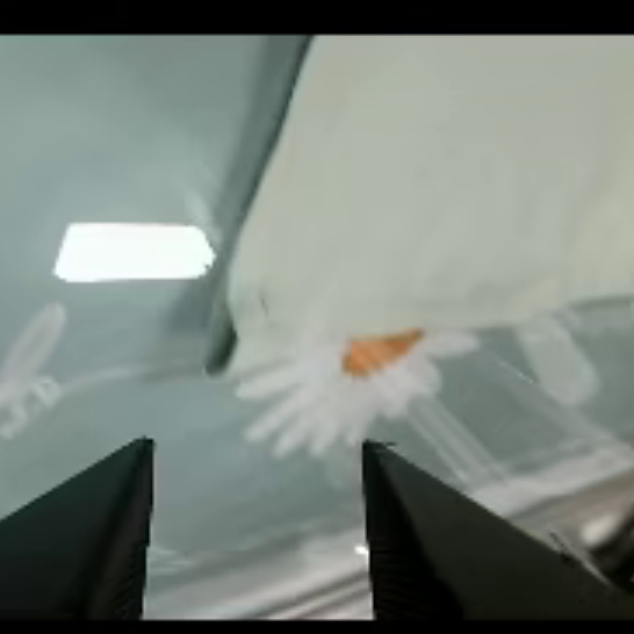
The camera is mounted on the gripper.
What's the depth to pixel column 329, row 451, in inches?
13.4 in

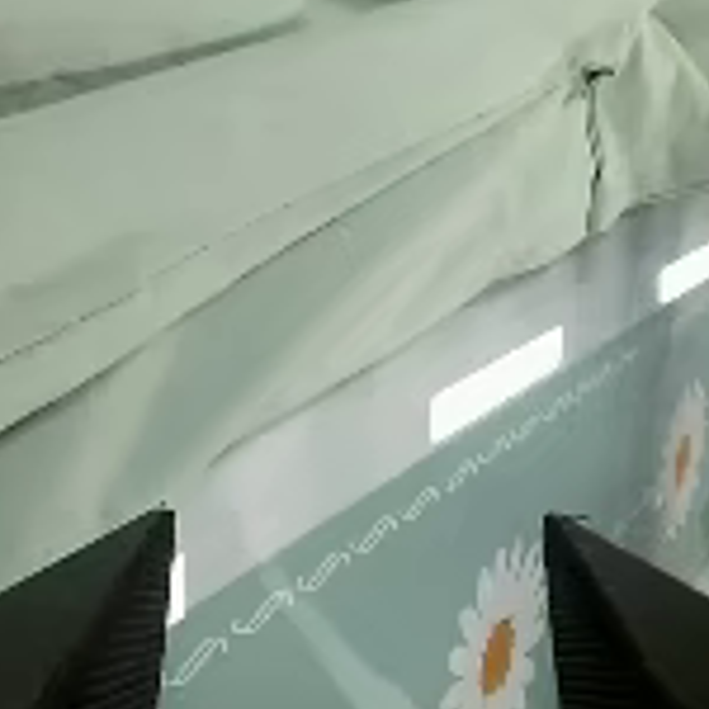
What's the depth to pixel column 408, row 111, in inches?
15.6 in

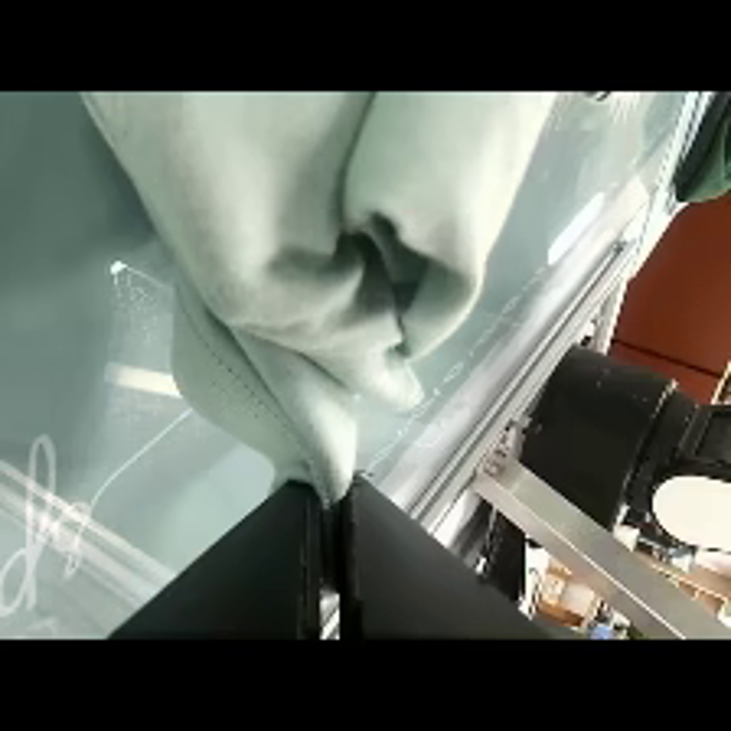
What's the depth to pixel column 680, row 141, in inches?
27.6 in

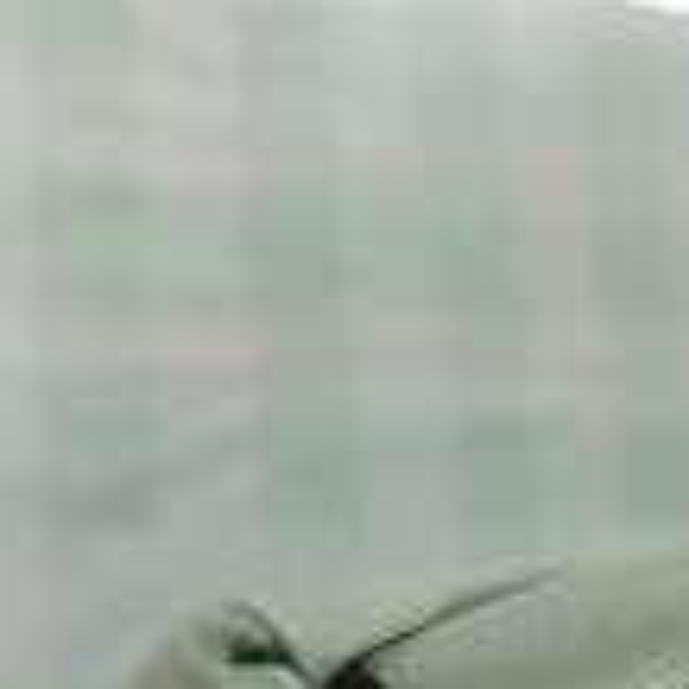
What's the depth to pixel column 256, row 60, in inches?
22.2 in

